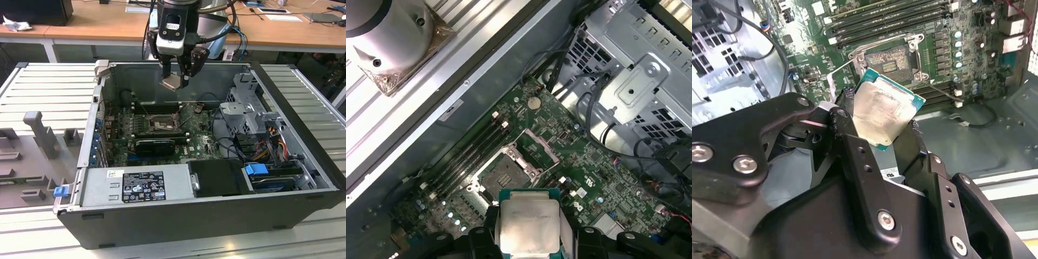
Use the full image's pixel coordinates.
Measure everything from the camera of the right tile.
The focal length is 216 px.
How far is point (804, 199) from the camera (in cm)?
6.4
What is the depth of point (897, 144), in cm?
15.1
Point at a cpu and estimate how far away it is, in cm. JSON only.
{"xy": [883, 108], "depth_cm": 14.3}
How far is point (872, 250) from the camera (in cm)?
5.8
